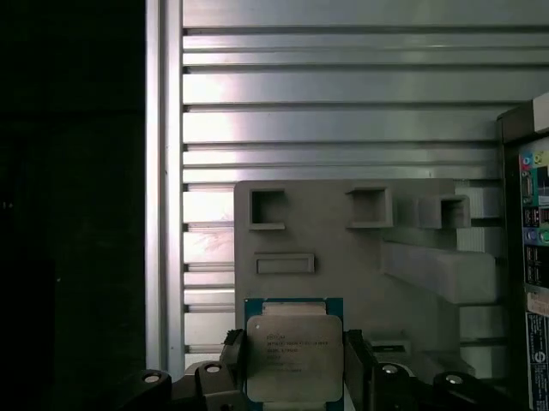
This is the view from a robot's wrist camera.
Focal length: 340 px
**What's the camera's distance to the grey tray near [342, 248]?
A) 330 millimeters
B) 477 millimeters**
A

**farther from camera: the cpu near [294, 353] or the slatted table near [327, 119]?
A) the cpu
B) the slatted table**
B

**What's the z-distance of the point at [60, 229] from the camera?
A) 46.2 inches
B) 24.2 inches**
A

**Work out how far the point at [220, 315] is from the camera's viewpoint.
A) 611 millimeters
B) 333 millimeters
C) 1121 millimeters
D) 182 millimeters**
B

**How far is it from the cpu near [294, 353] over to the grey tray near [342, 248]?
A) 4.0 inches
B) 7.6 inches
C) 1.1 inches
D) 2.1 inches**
B

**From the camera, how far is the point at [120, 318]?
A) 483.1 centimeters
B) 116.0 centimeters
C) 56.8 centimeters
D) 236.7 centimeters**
B

